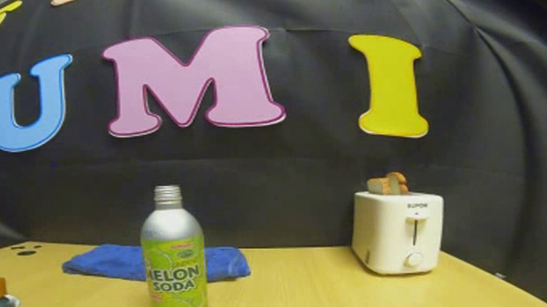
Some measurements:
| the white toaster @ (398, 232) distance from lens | 0.419m. |
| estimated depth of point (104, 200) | 0.560m. |
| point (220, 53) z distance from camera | 0.555m. |
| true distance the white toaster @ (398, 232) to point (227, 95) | 0.415m. |
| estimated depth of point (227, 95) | 0.559m. |
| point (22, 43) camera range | 0.483m. |
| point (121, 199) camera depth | 0.564m. |
